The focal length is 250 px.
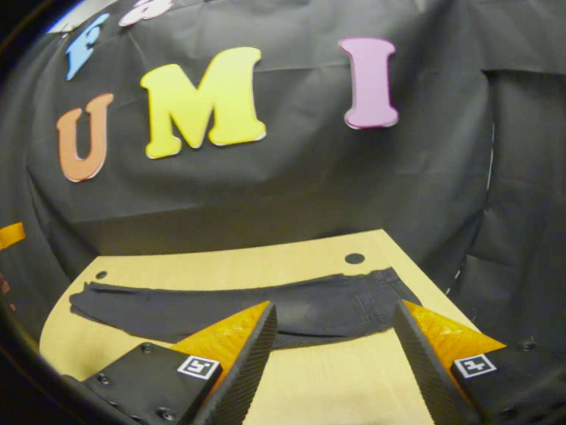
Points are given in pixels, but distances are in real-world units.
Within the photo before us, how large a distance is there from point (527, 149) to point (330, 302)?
0.77 meters

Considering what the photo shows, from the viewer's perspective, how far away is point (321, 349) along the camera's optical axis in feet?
1.13

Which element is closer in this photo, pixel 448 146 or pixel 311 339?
pixel 311 339

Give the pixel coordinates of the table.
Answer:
(318,397)

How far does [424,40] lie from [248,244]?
2.961ft

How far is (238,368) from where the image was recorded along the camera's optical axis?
0.08 m

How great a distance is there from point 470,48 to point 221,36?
0.79 meters

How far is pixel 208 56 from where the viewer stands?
518 millimetres

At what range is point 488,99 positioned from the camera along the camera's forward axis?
48.8cm

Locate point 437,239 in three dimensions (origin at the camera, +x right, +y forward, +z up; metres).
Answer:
(0.509, 0.683, -0.107)

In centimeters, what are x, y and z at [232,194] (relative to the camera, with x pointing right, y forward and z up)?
(-14.3, 66.5, 5.4)

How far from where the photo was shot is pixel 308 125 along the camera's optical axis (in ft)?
1.91

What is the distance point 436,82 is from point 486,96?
205 mm

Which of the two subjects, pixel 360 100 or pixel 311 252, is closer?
pixel 360 100

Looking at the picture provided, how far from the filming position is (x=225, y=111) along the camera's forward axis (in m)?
0.58

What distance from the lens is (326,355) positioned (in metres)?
0.33

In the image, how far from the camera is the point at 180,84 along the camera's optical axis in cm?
54.9

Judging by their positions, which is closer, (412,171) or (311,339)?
(311,339)
